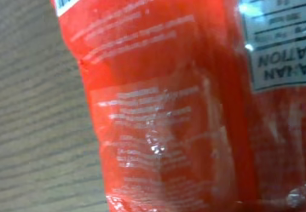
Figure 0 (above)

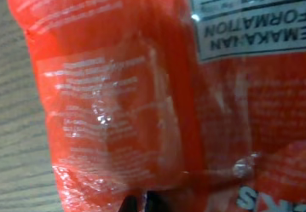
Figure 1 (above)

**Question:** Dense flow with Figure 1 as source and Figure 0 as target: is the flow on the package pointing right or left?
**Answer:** right

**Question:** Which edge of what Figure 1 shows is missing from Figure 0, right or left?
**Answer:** right

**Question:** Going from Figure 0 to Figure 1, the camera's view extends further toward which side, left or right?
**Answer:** right

